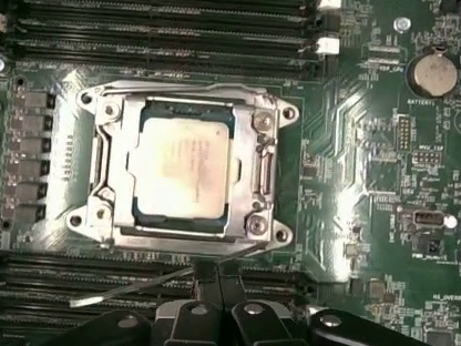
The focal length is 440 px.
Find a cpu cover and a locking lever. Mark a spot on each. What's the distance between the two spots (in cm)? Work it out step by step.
Cpu cover: at (264, 164), depth ≈ 19.7 cm
Locking lever: at (137, 286), depth ≈ 19.6 cm
Offset across the image ≈ 7.8 cm
Depth offset = 19.7 − 19.6 = 0.1 cm
Distance = √(offset across the image² + depth offset²) = √(7.8² + 0.1²) = 7.8 cm
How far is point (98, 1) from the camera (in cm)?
20.6
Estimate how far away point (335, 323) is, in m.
0.101
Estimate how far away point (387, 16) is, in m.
0.209
